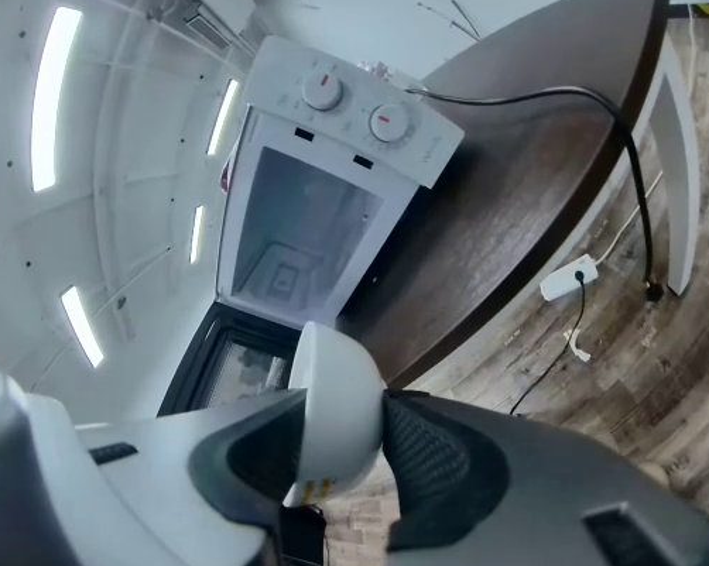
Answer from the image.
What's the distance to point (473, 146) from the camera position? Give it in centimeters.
20.0
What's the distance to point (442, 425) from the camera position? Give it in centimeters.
6.0
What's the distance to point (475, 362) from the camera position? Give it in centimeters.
88.4
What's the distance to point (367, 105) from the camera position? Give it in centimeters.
18.1
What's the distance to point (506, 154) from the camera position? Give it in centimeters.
15.3
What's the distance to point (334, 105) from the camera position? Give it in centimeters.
17.9
